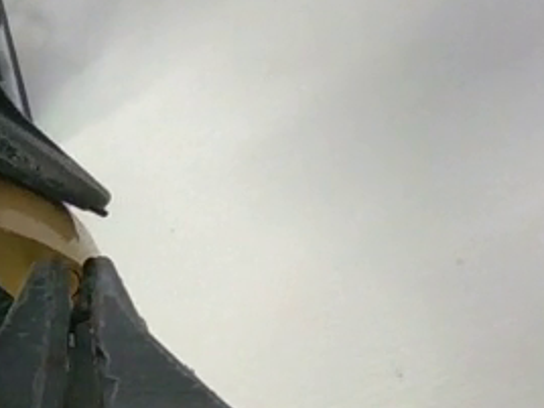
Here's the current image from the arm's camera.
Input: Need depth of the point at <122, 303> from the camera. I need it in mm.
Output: The depth is 116 mm.
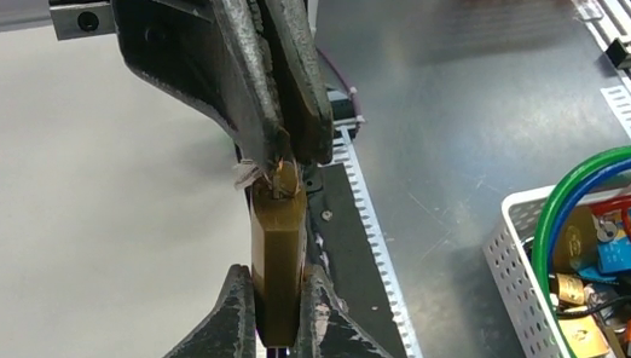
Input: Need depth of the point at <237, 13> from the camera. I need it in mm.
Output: The depth is 102 mm.
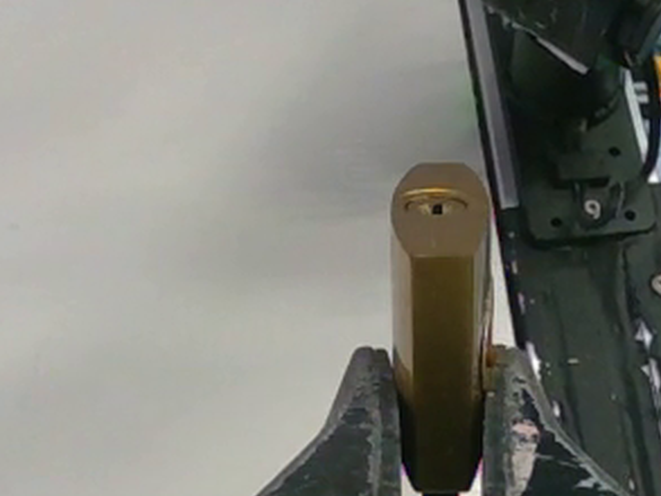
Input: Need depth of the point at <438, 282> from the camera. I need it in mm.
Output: The depth is 110 mm.
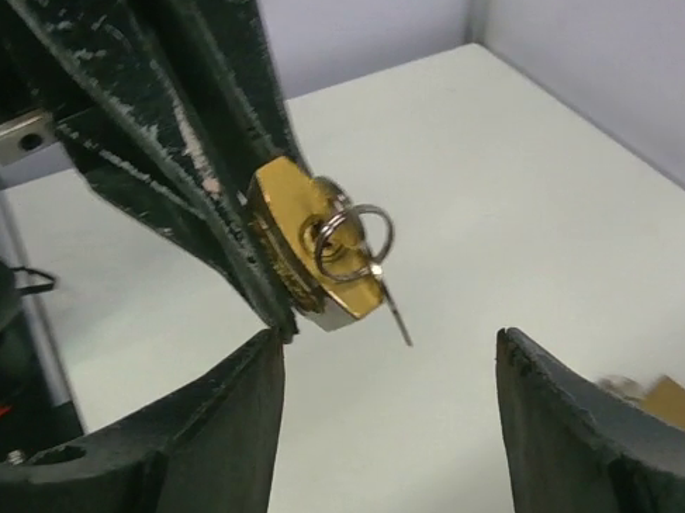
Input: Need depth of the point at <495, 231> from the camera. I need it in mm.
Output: The depth is 673 mm.
